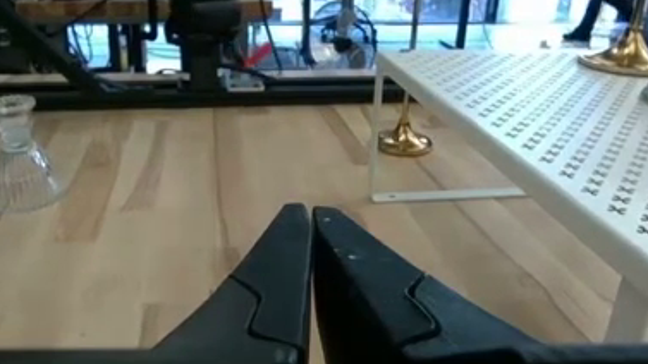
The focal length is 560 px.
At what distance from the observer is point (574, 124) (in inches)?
12.47

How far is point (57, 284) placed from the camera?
1.234 feet

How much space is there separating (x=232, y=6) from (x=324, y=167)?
10.57 inches

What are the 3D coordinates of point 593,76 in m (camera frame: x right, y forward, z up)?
(0.193, 0.413, 0.077)

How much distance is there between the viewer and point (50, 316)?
346 mm

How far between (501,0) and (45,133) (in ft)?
11.566

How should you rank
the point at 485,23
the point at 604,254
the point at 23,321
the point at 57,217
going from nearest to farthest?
the point at 604,254 < the point at 23,321 < the point at 57,217 < the point at 485,23

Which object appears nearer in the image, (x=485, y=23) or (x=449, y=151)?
(x=449, y=151)

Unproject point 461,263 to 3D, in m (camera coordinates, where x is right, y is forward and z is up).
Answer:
(0.102, 0.436, -0.061)

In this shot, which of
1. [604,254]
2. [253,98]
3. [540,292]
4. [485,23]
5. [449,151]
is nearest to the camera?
[604,254]

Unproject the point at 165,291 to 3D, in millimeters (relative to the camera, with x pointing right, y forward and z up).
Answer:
(-110, 380, -75)

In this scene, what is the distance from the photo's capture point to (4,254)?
0.402m

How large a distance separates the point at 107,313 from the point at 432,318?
333 mm

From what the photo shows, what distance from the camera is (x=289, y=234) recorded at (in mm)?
90

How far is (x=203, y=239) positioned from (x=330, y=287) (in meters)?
0.368

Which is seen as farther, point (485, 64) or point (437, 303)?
point (485, 64)

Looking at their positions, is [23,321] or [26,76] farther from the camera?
[26,76]

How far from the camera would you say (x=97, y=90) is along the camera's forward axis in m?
0.706

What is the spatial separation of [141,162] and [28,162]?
0.122 metres

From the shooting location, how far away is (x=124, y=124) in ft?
2.152

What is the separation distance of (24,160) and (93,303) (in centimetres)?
17.7

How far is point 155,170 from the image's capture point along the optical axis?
1.799 ft

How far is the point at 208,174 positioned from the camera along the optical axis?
1.796 feet
